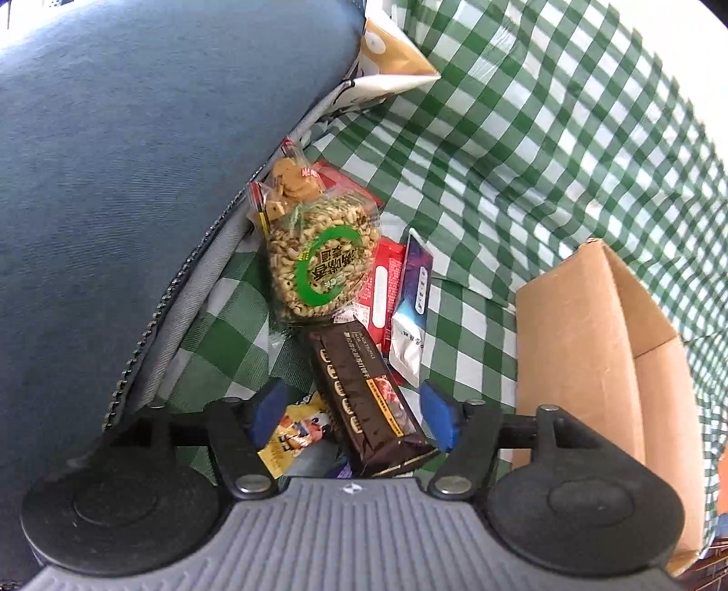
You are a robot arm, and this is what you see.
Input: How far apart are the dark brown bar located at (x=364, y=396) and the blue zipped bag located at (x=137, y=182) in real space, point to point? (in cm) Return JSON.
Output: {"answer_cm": 15.6}
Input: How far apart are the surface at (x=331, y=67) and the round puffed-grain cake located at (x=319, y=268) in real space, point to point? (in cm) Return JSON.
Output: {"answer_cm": 20.9}
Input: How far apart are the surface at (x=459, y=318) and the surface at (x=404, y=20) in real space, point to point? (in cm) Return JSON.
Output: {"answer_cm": 38.4}
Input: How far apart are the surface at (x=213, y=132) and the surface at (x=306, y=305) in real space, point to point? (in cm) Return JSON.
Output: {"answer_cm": 12.3}
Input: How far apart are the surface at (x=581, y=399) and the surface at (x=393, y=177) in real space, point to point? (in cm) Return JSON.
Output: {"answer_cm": 30.0}
